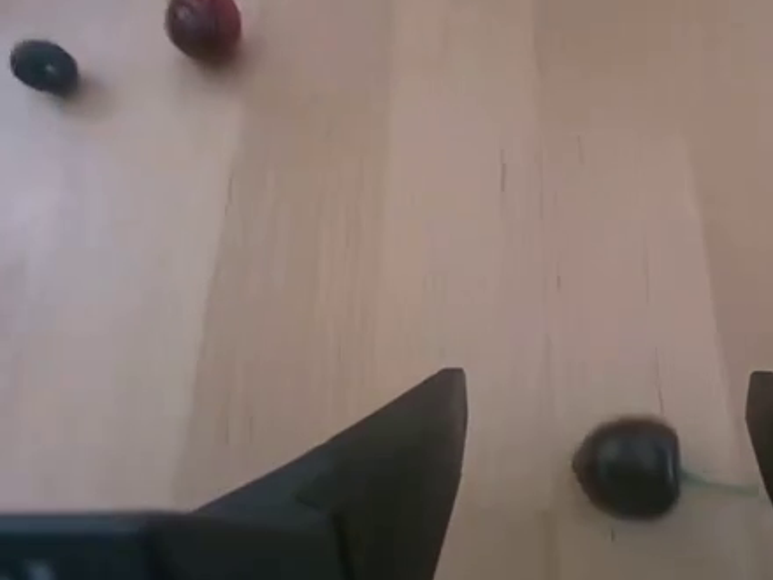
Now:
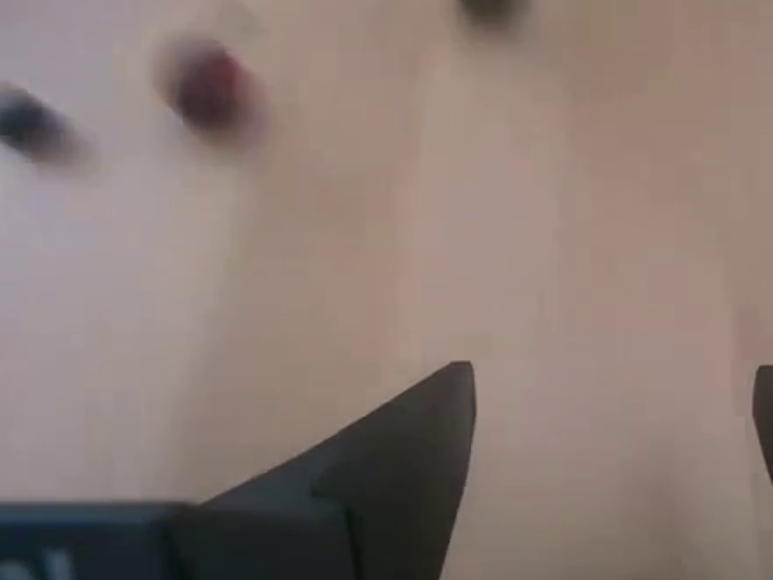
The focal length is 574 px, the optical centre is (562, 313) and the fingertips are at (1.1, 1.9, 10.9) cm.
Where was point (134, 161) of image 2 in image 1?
[141, 97]
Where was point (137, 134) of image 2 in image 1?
[142, 69]
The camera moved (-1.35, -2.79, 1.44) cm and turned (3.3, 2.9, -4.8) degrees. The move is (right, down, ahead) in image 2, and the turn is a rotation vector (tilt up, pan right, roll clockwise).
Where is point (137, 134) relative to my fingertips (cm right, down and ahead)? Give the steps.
Same point in image 1: (142, 69)
Lens distortion: small
Corrected for the turn = (142, 69) rotated by (-3.3, -2.9, 4.8) degrees = (128, 63)
Disparity in y = 63 - 134 = -71 px
Pixels from centre = 63 - 313 = -250 px
Depth = (focal length * move down - pixels from centre * move ahead) / disparity = (574 * (-2.79) - (-250) * 1.44) / (-71) = (-1601.46 - (-360)) / (-71) = -1241.46 / (-71) = 17.5 cm
Right of the camera: about -13.1 cm
Down from the camera: about -5.6 cm
Offset = (right, down, depth) - fingertips = (-13.1, -5.6, 17.5) - (1.1, 1.9, 10.9) = (-14.2, -7.5, 6.6) cm
Between the fingers? no
